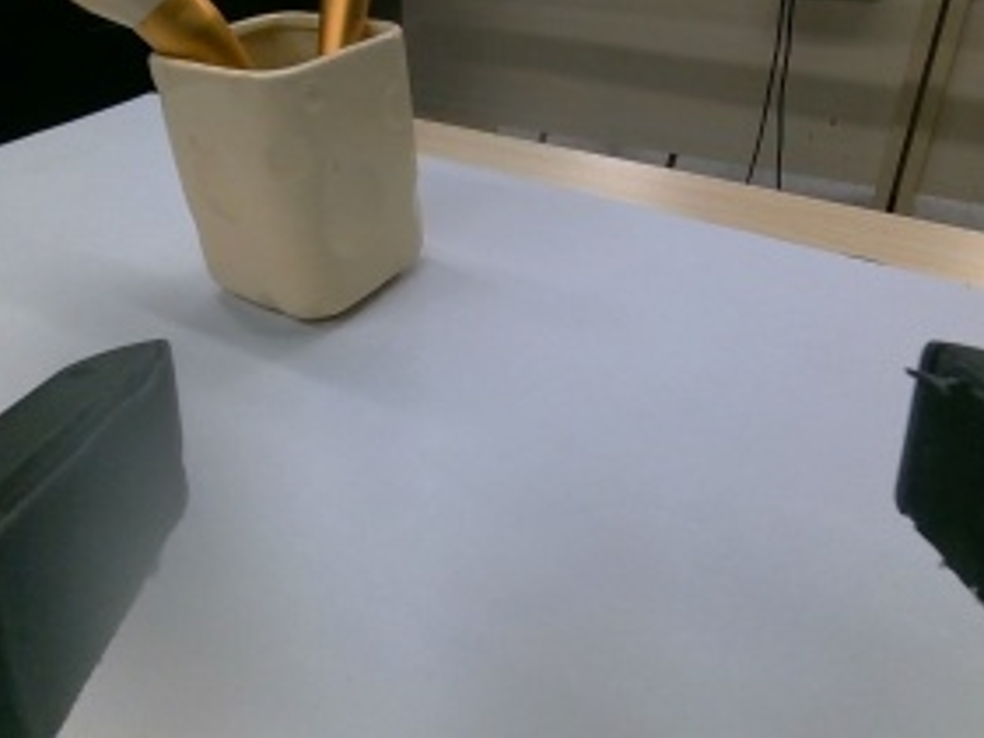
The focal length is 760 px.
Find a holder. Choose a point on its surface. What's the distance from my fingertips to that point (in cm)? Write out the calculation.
Where the fingertips would meet: at (531, 361), depth: about 11.2 cm
Holder: at (288, 131), depth: about 27.1 cm
Ahead = object depth - fingertip depth = 27.1 - 11.2 = 15.9 cm
Right of the fingertips: about -7.4 cm
Down from the fingertips: about -7.3 cm
Straight-line distance = sqrt(ahead^2 + right^2 + down^2) = sqrt(15.9^2 + (-7.4)^2 + (-7.3)^2) = 19.0 cm
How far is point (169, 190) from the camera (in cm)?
45.6
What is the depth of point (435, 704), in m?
0.183
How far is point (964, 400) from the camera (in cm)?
7.8
